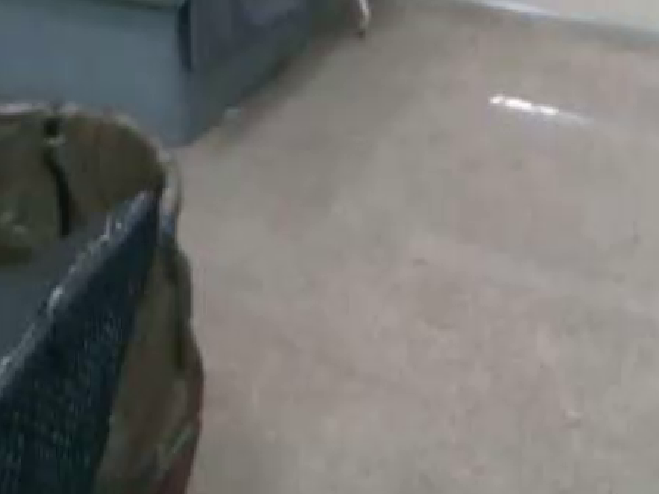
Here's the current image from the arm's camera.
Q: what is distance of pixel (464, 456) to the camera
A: roughly 66.3 centimeters
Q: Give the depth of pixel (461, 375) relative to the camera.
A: roughly 74.1 centimeters
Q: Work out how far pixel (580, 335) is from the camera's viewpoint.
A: roughly 78.4 centimeters
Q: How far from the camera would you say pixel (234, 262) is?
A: roughly 86.9 centimeters
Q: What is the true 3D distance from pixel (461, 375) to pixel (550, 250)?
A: roughly 23.3 centimeters
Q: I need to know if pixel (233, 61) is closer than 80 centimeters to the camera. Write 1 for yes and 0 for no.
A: 0
